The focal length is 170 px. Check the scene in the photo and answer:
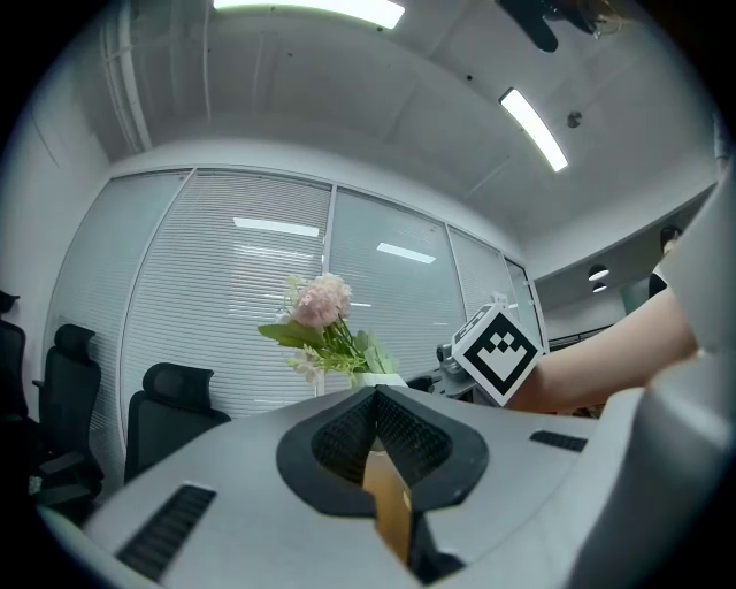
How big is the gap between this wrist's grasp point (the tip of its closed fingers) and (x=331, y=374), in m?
0.77

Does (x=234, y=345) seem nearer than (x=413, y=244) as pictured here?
Yes

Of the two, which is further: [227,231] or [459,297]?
[459,297]

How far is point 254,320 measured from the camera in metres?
0.72

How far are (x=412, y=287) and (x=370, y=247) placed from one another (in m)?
0.38

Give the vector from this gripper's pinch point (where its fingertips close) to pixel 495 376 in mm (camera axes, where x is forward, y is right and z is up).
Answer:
(0, 88, -9)

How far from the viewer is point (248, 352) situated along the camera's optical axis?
2.182 ft

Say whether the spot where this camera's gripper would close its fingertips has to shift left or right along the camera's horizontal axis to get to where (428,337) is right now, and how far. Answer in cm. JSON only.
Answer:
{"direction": "right", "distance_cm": 35.7}

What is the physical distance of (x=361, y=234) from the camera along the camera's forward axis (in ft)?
3.65

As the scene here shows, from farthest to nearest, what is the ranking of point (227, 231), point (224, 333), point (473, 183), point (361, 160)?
point (473, 183) → point (361, 160) → point (227, 231) → point (224, 333)

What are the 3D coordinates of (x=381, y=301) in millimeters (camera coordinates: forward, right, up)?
(1006, 60, -38)

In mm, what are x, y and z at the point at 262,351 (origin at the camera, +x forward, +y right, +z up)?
(692, -489, -254)

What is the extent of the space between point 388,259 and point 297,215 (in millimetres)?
645

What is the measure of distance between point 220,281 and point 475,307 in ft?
5.76

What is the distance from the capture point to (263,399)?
62.7 centimetres

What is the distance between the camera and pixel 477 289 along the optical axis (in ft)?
4.72

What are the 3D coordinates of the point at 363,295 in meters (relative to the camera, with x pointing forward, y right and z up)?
(0.977, -0.040, 0.002)

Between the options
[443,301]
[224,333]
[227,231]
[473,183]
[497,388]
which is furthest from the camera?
[473,183]

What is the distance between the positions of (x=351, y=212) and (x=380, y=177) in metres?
0.60

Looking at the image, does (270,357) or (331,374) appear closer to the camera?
(270,357)

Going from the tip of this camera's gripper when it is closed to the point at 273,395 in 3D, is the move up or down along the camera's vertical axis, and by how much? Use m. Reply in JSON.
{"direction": "down", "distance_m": 0.390}

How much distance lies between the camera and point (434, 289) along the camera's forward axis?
1.21m

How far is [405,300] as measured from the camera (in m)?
1.07

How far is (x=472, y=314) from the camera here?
4.231ft

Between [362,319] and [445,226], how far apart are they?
1.25 meters

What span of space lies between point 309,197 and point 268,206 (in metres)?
0.29

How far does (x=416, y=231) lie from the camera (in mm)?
1345
